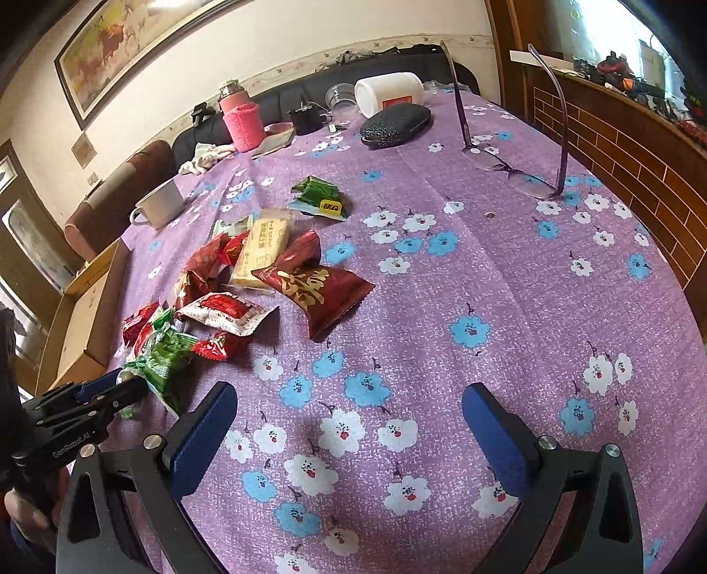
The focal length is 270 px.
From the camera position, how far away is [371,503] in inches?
3.91

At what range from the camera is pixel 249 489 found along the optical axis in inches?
4.52

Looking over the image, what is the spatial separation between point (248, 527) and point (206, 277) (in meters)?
0.190

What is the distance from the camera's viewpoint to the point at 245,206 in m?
0.305

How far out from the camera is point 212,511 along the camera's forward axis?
0.354ft

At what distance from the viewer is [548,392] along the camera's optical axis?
0.105m

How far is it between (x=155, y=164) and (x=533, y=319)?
80.07 inches

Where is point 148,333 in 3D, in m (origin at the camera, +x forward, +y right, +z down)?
(0.201, -0.186, 0.027)

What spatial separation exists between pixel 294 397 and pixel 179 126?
6.926ft

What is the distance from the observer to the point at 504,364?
12.2cm

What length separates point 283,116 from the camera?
46.38 inches

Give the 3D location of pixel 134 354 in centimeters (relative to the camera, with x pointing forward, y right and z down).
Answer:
(20.1, -20.9, 4.8)

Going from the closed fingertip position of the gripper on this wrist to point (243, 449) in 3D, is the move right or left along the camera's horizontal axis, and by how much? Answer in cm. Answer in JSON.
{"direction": "left", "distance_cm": 6.2}

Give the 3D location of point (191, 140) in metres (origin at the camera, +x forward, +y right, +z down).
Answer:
(1.242, -0.975, -1.017)

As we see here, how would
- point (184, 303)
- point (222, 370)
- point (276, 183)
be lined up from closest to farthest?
point (222, 370) → point (184, 303) → point (276, 183)

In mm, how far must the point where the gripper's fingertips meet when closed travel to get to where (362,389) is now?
12

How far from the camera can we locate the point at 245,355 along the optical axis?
0.565 feet

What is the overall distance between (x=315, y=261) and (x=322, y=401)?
8.9 cm

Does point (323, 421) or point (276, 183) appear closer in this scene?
point (323, 421)

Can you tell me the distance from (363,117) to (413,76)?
129 mm

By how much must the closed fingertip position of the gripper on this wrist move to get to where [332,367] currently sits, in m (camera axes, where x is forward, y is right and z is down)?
(0.020, -0.011, -0.001)

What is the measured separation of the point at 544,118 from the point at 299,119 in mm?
1046

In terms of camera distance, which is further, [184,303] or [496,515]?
[184,303]

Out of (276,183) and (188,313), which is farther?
(276,183)

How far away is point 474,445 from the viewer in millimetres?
103

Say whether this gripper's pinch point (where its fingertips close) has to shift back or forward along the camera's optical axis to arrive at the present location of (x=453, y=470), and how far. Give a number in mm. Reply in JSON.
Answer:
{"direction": "back", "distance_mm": 30}

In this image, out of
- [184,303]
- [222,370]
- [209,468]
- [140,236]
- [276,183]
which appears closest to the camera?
[209,468]
